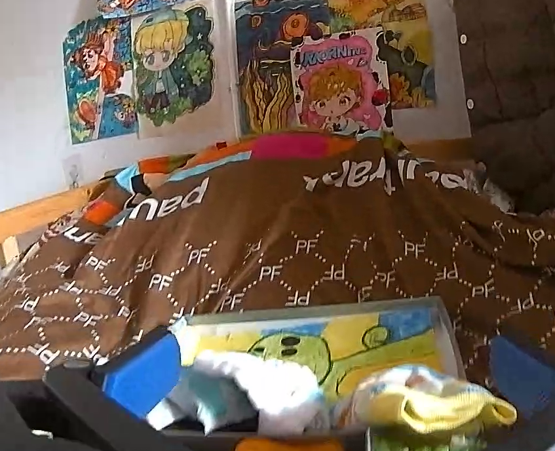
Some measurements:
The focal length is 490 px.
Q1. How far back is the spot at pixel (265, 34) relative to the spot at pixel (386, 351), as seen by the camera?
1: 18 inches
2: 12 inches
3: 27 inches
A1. 3

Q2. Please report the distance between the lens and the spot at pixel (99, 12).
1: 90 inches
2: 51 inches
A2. 2

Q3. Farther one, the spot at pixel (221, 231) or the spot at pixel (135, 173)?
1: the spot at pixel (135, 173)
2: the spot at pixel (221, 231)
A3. 1

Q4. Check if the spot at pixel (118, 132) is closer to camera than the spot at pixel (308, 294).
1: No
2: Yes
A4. 1

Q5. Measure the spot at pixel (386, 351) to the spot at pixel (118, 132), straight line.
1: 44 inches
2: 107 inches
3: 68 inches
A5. 1

